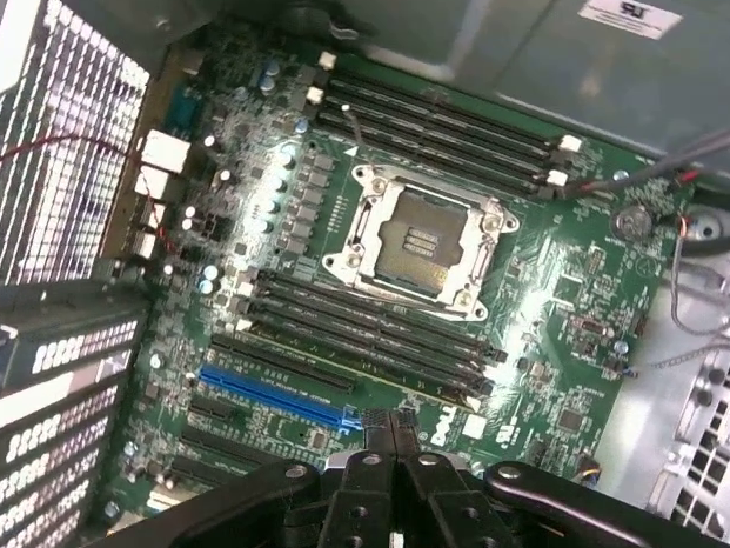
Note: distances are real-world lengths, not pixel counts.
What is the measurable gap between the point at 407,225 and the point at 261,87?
11.7 cm

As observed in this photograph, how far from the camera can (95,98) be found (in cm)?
20.5

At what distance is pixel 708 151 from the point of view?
0.197 meters

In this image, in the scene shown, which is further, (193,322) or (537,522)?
(193,322)

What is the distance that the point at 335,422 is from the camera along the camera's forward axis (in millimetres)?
273

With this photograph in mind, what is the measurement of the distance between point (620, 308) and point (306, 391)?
0.643ft

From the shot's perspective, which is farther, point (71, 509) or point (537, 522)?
point (71, 509)

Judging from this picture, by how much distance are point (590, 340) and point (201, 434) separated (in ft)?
0.799

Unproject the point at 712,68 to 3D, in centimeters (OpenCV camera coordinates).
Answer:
(13.4, -7.9, 18.0)

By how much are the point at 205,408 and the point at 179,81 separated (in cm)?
19.1

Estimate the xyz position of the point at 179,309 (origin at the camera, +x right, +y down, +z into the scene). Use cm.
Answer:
(-11.4, 2.2, 28.2)

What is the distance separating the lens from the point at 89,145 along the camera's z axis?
212 mm

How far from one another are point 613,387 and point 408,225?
0.158m

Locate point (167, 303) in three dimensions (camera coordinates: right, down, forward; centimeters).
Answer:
(-12.1, 1.8, 28.2)

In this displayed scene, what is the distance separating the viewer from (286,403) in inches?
10.83

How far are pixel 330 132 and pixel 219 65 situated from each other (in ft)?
0.257

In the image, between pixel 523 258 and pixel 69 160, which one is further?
pixel 523 258

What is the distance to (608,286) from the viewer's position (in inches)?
10.91

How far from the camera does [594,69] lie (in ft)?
0.686

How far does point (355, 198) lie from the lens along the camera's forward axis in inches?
10.90

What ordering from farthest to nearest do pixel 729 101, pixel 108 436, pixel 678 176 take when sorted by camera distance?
pixel 108 436, pixel 678 176, pixel 729 101

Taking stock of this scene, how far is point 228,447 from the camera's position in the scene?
0.283 meters

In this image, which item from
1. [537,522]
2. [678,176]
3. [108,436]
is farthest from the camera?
[108,436]
